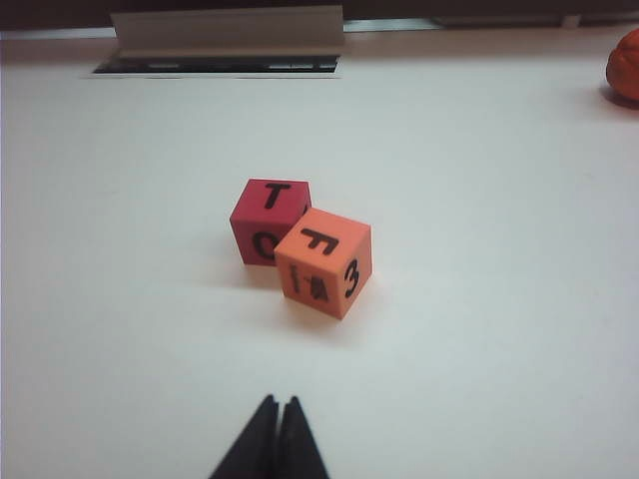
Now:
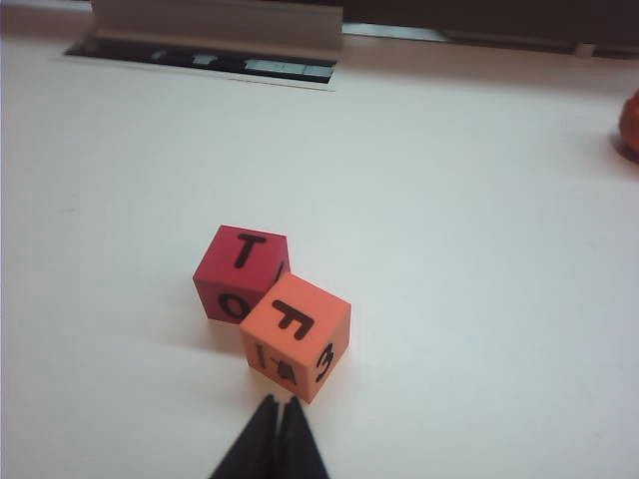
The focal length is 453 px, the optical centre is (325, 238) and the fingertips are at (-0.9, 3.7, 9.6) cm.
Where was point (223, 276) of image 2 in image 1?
[255, 216]
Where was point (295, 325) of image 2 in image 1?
[322, 245]
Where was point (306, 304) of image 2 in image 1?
[330, 229]
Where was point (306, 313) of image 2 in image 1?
[330, 235]
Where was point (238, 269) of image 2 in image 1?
[268, 210]
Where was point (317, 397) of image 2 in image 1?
[348, 314]
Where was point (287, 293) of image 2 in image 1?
[312, 223]
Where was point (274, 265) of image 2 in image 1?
[299, 206]
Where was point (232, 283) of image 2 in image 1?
[263, 221]
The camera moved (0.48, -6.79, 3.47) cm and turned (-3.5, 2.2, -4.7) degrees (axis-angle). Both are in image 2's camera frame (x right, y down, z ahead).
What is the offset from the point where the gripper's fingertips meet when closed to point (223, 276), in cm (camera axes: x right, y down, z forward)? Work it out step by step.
Same point in image 1: (255, 216)
Lens distortion: small
With the camera's turn undone = (255, 216) rotated by (3.5, -2.2, 4.7) degrees = (240, 181)
Disparity in y = 181 - 276 = -95 px
Pixels from centre = 181 - 238 = -57 px
Depth = (focal length * move down - pixels from centre * move ahead) / disparity = (453 * (-6.79) - (-57) * 3.47) / (-95) = (-3075.87 - (-197.79)) / (-95) = -2878.08 / (-95) = 30.3 cm
Right of the camera = (x - centre x) * depth / focal length = (223 - 325) * 30.3 / 453 = -6.8 cm
Down from the camera = (y - centre y) * depth / focal length = (276 - 238) * 30.3 / 453 = 2.5 cm
Offset = (right, down, depth) - fingertips = (-6.8, 2.5, 30.3) - (-0.9, 3.7, 9.6) = (-5.9, -1.2, 20.7) cm
Would closing now pinch that exact spot? no
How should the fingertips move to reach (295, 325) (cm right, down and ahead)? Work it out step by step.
Same point in image 1: (322, 245)
Lens distortion: small
With the camera's turn undone = (322, 245) rotated by (3.5, -2.2, 4.7) degrees = (305, 216)
Disparity in y = 216 - 325 = -109 px
Pixels from centre = 216 - 238 = -22 px
Depth = (focal length * move down - pixels from centre * move ahead) / disparity = (453 * (-6.79) - (-22) * 3.47) / (-109) = (-3075.87 - (-76.34)) / (-109) = -2999.53 / (-109) = 27.5 cm
Right of the camera = (x - centre x) * depth / focal length = (295 - 325) * 27.5 / 453 = -1.8 cm
Down from the camera = (y - centre y) * depth / focal length = (325 - 238) * 27.5 / 453 = 5.3 cm
Offset = (right, down, depth) - fingertips = (-1.8, 5.3, 27.5) - (-0.9, 3.7, 9.6) = (-0.9, 1.6, 17.9) cm
Would closing now pinch that exact spot? no
